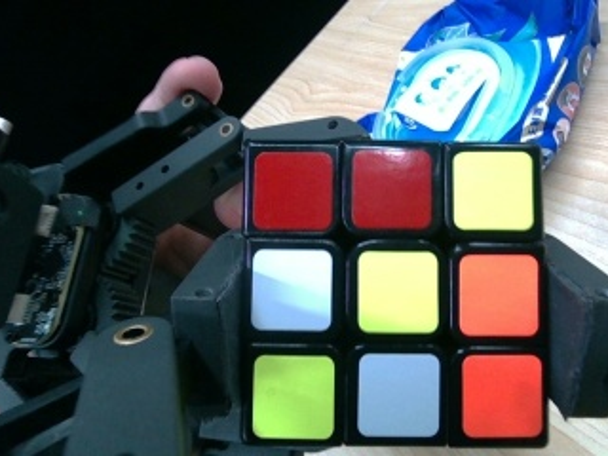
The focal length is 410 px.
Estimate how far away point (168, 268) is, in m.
0.159
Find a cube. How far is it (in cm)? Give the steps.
Location: (394, 293)
Edges: (246, 294), (546, 294)
Size in pixels = 546 − 246 = 300 px
True size ≈ 5.9 cm
Depth = focal length × true size ÷ size in pixels = 410 × 5.9 ÷ 300 = 8.1 cm
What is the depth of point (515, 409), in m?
0.081
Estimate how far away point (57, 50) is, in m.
0.680
